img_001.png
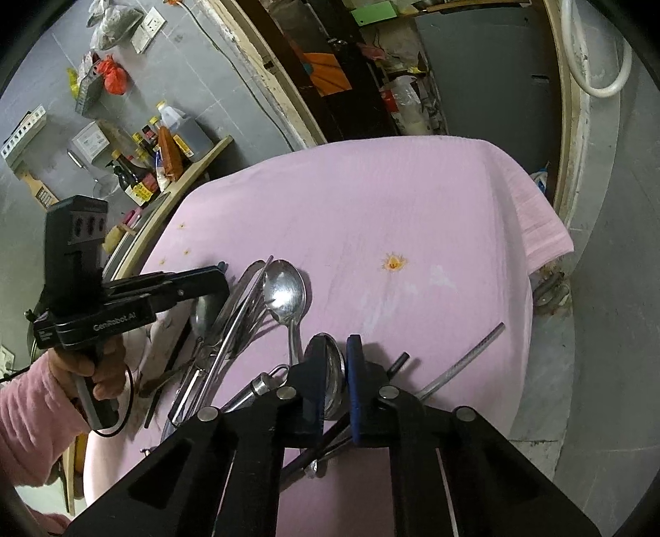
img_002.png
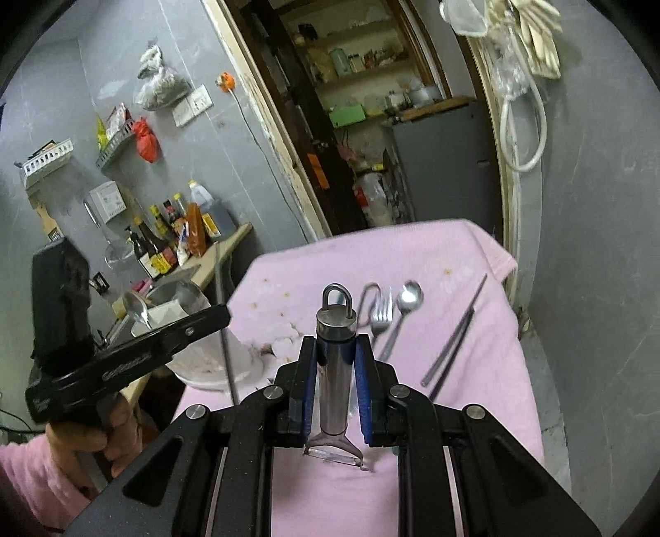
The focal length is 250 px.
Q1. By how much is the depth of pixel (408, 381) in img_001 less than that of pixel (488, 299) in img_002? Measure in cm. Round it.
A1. 17 cm

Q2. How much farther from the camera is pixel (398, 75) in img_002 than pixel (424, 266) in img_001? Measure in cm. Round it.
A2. 130 cm

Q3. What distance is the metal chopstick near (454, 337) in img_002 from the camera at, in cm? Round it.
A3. 26 cm

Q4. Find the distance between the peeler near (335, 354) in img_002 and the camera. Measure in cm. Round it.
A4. 11 cm

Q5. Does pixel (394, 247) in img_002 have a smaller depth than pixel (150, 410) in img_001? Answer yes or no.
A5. No

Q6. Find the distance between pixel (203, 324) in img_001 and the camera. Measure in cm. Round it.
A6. 18 cm

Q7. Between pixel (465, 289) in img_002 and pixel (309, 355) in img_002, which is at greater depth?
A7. Pixel (465, 289) in img_002

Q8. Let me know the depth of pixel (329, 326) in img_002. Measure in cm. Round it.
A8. 11 cm

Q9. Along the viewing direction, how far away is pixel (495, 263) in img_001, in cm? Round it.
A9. 11 cm

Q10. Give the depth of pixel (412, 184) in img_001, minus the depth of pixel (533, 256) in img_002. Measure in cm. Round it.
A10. -59 cm

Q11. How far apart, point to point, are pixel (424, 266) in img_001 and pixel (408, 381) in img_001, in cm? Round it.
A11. 6 cm

